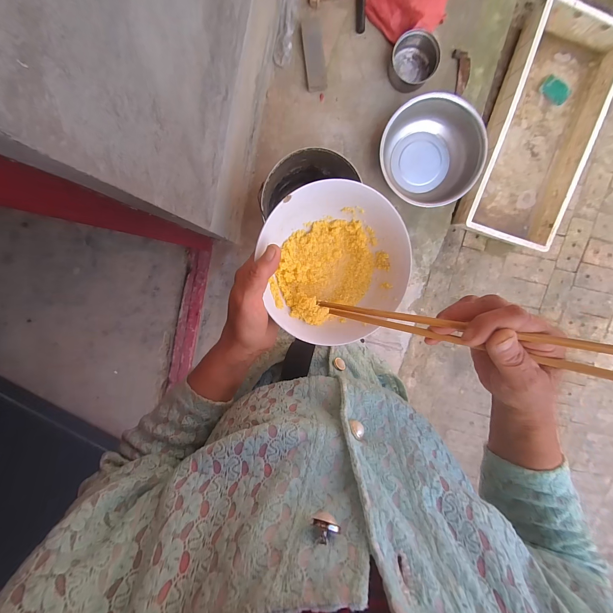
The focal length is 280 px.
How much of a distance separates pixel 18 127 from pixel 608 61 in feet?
5.90

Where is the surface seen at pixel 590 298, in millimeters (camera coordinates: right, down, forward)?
(1319, -37, 1354)

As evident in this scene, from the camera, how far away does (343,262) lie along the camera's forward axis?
0.32 m

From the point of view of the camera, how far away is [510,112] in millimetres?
1039

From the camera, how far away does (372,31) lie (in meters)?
1.02

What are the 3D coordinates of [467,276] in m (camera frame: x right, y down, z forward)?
(0.721, -0.134, 1.292)

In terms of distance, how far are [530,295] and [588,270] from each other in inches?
12.43

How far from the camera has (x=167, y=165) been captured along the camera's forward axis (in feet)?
1.59

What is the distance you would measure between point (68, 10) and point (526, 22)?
155.9 cm

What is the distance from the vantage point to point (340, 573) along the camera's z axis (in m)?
0.14

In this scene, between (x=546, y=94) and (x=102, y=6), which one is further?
(x=546, y=94)

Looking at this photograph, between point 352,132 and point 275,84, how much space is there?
327 mm

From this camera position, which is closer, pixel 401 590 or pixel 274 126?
pixel 401 590

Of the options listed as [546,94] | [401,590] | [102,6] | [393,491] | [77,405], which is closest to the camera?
[401,590]

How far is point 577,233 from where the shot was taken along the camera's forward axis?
130.4 cm

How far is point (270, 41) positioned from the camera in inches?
36.33

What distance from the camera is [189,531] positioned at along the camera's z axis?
0.17 metres

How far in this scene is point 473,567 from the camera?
0.17 m

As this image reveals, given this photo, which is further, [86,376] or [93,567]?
[86,376]

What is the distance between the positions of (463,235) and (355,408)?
1.25 metres

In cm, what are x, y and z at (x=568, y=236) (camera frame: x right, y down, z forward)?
(117.4, -31.5, 130.7)

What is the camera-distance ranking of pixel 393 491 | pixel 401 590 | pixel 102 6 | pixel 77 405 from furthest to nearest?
pixel 77 405 → pixel 102 6 → pixel 393 491 → pixel 401 590

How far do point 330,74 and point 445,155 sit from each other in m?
0.52
